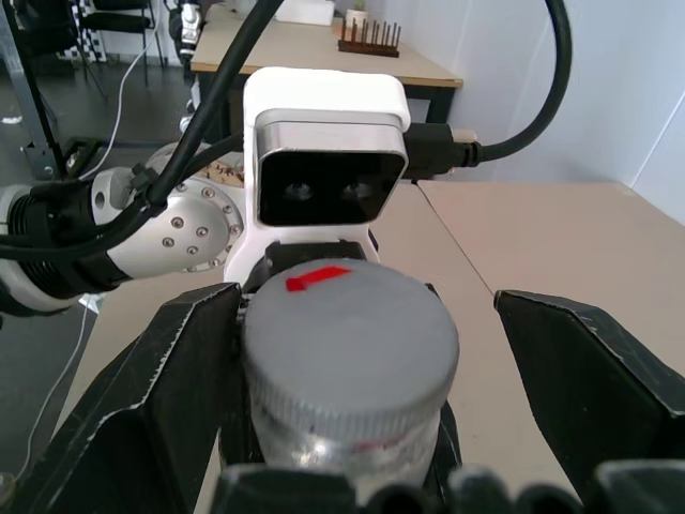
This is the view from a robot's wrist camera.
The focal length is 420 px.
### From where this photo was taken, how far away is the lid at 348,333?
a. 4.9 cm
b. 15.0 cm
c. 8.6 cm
c

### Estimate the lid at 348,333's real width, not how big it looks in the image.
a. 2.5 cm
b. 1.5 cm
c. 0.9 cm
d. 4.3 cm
d

